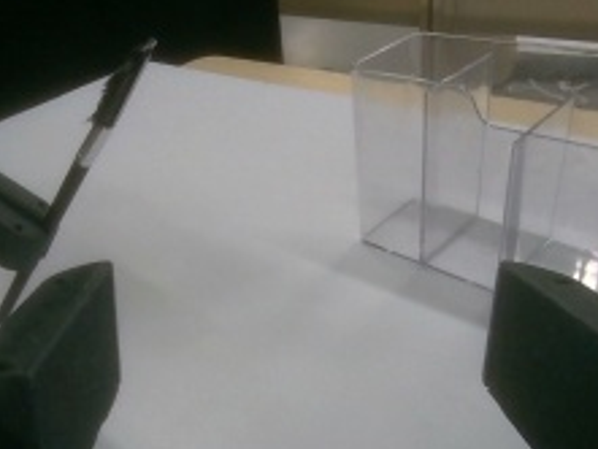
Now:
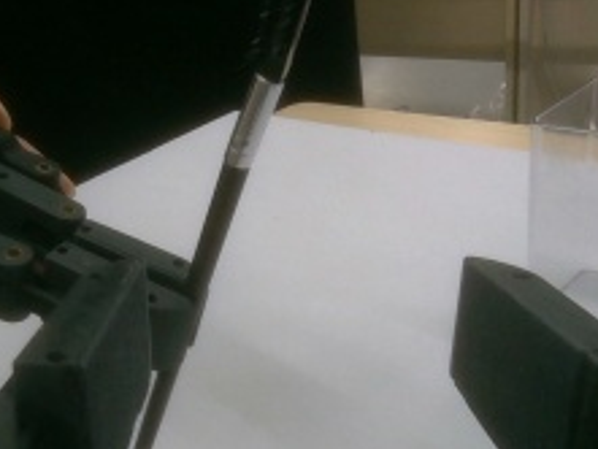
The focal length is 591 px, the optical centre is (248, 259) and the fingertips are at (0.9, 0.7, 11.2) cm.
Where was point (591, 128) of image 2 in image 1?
[412, 75]
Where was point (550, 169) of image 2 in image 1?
[371, 110]
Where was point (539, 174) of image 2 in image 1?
[362, 114]
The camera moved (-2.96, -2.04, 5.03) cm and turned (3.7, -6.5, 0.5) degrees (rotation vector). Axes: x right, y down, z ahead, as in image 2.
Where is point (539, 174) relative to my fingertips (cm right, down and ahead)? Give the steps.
Same point in image 1: (362, 114)
Lens distortion: small
Corrected for the turn = (362, 114) rotated by (-3.7, 6.5, -0.5) degrees = (430, 149)
Shift in x = 430 - 539 = -109 px
Pixels from centre = 430 - 248 = 182 px
Depth = (focal length · move right - pixels from centre · move ahead) / shift = (591 · (-2.96) - 182 · 5.03) / (-109) = (-1749.36 - 915.46) / (-109) = -2664.82 / (-109) = 24.4 cm
Right of the camera = (x - centre x) · depth / focal length = (539 - 248) · 24.4 / 591 = 12.0 cm
Down from the camera = (y - centre y) · depth / focal length = (174 - 259) · 24.4 / 591 = -3.5 cm
From the fingertips = (right, down, depth) - fingertips = (12.0, -3.5, 24.4) - (0.9, 0.7, 11.2) = (11.1, -4.2, 13.2) cm
Between the fingers? no
